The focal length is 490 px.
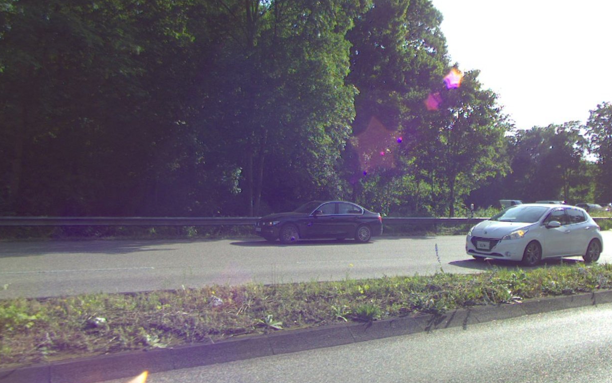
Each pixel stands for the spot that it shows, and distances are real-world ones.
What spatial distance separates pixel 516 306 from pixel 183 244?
9.51 metres

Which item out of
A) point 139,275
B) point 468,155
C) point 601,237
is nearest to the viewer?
point 139,275

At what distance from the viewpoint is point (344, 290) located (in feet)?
21.4

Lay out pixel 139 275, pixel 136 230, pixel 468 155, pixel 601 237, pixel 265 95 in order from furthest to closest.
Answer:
pixel 468 155 → pixel 265 95 → pixel 136 230 → pixel 601 237 → pixel 139 275

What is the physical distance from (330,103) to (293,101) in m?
1.58

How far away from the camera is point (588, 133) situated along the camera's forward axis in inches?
2933

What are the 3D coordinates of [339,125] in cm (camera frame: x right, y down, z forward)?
(154, -293, 2252)

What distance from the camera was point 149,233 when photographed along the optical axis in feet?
55.6

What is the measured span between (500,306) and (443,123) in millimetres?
22698

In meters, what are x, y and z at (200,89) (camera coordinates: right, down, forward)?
(-4.19, -3.93, 19.93)

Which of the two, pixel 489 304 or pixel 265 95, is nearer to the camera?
pixel 489 304

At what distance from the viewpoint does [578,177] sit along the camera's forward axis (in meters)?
72.8

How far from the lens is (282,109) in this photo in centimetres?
1843

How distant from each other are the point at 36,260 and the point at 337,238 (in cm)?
978

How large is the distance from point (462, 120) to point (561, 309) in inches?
817

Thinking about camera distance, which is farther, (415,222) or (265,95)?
(415,222)

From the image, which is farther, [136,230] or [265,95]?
[265,95]

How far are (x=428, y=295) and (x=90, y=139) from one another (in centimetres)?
2256

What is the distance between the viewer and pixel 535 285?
25.4 ft

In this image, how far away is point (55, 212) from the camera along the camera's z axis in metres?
20.1

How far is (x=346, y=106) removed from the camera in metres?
19.3

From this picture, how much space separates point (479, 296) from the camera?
275 inches

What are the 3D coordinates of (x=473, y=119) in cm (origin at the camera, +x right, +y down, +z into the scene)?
(985, -406, 2849)
